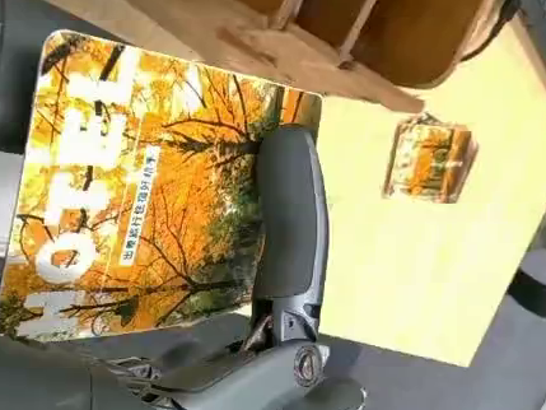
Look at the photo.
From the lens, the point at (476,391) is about 234.2 cm away.
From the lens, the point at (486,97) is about 45.0 cm away.
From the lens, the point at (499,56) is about 44.4 cm away.
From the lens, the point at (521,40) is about 45.5 cm away.
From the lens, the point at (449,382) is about 216.0 cm away.
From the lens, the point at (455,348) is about 55.4 cm away.
